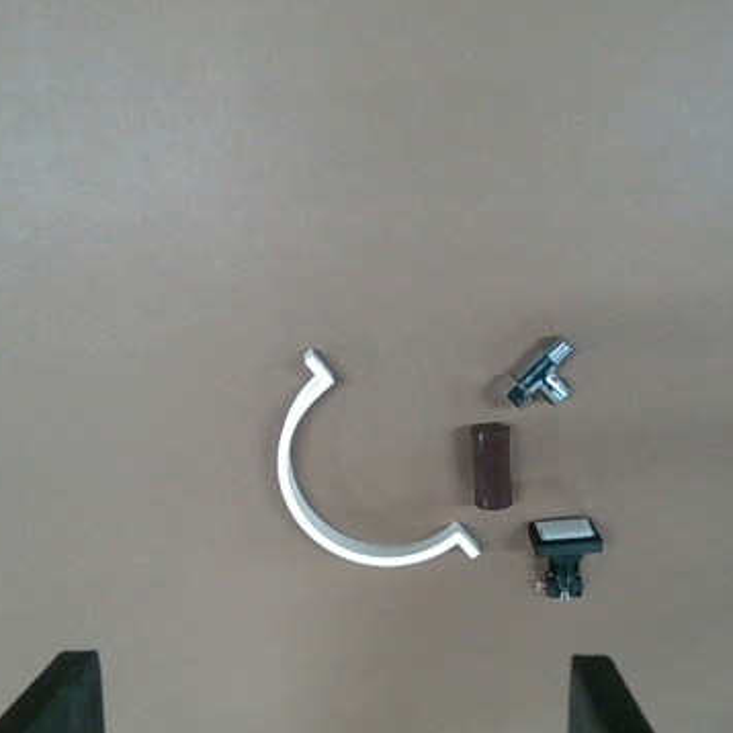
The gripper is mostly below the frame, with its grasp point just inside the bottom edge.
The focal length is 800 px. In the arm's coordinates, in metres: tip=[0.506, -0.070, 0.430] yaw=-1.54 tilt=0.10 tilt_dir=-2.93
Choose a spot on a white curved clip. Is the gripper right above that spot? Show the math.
White curved clip: at (385, 555)
Going straight down, the gripper lands at: (361, 377)
Error right in the image ≈ 0.015 m
Error up in the image ≈ -0.137 m
Image right, in the arm's axes = (cos(yaw), sin(yaw)) = (cos(-1.54), sin(-1.54)) = (0.031, -1.000)
Image up, in the arm's axes = (-sin(yaw), cos(yaw)) = (1.000, 0.031)
Move = error right × image right + error up × image up = 0.015 × (0.031, -1.000) + (-0.137) × (1.000, 0.031) = (-0.137, -0.019) m
Goal = tip + move = (0.506, -0.070) + (-0.137, -0.019) = (0.369, -0.089) m
Distance to move = √((-0.137)² + (-0.019)²) = 0.138 m
Lined up (within 0.02 m)? 0.138 ≥ 0.02, so no
